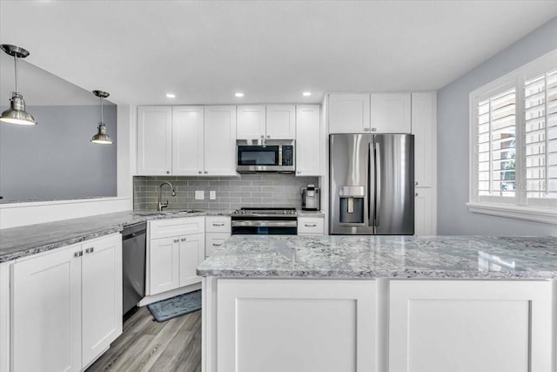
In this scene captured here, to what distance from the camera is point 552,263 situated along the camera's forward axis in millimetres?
1127

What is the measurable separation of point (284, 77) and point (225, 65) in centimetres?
58

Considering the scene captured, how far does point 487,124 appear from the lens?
227 cm

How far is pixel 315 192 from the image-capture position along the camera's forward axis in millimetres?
3633

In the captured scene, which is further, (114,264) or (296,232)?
(296,232)

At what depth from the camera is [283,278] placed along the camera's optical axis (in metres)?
1.07

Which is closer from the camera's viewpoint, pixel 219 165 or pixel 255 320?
pixel 255 320

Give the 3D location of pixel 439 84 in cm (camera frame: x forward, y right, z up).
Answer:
(285, 171, 108)

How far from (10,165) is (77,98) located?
1531mm

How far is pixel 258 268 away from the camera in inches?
41.7

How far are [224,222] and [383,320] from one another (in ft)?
8.07

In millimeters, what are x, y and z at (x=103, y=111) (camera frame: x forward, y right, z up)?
(3924, -2567, 1083)

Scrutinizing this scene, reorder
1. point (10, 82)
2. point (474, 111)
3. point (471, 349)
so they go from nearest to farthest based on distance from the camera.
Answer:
point (471, 349) < point (474, 111) < point (10, 82)

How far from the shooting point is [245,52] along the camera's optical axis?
2.18 meters

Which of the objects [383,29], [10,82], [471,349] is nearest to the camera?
[471,349]

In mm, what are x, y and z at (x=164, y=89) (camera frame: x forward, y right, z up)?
(3014, -1277, 1086)

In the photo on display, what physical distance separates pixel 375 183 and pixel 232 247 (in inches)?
83.7

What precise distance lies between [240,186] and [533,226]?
3.09 meters

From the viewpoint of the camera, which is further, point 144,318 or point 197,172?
point 197,172

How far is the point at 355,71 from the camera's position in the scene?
8.30 feet

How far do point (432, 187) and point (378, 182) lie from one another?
0.69 m

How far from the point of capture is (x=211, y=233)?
10.7 ft

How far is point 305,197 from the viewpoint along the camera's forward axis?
3660 millimetres
